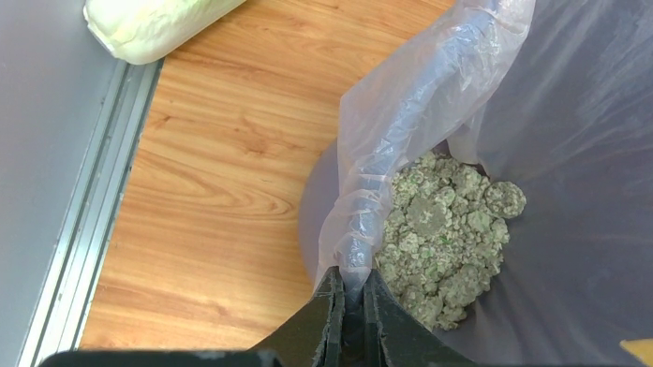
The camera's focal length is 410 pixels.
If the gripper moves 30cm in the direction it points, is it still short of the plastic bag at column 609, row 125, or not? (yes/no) no
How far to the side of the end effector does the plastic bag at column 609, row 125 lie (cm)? 18.3cm to the right
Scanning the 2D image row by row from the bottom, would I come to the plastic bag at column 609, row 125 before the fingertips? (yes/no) no
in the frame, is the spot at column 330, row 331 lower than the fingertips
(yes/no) yes
